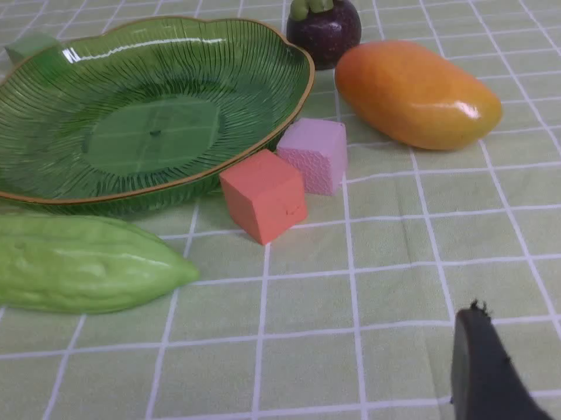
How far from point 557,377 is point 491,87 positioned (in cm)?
24.9

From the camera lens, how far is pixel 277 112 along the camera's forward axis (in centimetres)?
39.4

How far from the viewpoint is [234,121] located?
413 millimetres

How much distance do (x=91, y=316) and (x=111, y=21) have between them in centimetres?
41.7

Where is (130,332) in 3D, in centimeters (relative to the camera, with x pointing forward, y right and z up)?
(27.8, -7.6, -6.3)

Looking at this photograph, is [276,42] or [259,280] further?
[276,42]

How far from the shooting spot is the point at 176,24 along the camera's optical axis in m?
0.469

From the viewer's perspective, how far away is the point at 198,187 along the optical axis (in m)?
0.318

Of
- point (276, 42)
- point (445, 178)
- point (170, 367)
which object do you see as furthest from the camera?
point (276, 42)

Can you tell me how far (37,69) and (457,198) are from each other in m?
0.344

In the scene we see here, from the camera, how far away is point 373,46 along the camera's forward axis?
36.7 centimetres

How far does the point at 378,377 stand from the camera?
237 mm

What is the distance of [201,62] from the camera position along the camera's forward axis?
0.465 meters

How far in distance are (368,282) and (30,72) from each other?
330mm

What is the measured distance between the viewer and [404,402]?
0.226 meters

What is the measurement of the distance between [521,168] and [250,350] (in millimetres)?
204

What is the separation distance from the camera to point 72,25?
0.604m

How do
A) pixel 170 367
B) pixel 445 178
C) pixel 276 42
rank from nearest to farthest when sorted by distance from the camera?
pixel 170 367 → pixel 445 178 → pixel 276 42

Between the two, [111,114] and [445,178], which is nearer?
[445,178]

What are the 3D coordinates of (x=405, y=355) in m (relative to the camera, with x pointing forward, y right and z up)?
(0.243, 0.058, -0.068)

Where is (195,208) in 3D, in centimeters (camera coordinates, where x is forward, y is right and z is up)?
(34.4, -5.4, 0.1)

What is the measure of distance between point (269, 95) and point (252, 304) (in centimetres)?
19.8

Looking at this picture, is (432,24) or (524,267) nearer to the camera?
(524,267)
